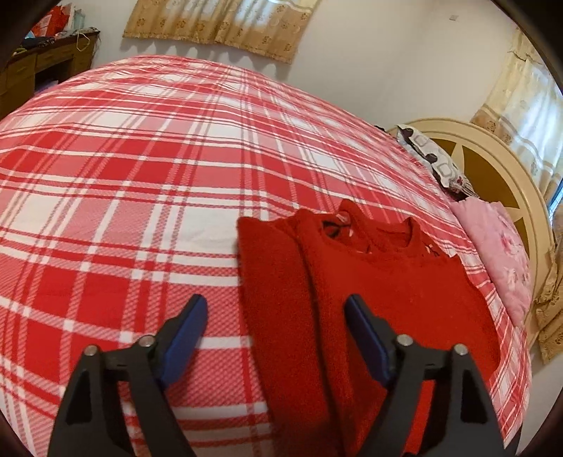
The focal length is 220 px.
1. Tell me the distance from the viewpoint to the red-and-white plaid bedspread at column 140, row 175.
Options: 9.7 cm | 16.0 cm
16.0 cm
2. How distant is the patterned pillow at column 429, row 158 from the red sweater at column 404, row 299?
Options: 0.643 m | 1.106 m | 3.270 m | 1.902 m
1.106 m
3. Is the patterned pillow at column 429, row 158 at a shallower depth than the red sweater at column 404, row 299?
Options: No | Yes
No
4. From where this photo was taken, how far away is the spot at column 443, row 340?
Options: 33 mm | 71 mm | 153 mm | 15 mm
153 mm
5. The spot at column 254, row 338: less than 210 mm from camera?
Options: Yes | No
Yes
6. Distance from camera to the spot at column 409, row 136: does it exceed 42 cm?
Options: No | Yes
Yes
